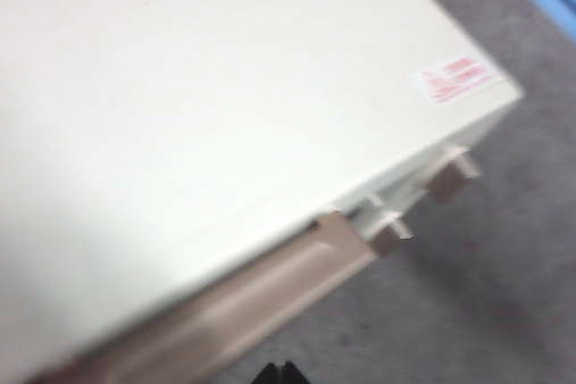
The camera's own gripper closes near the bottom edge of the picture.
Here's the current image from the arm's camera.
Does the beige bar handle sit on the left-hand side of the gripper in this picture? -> Yep
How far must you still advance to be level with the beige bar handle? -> About 5.0 centimetres
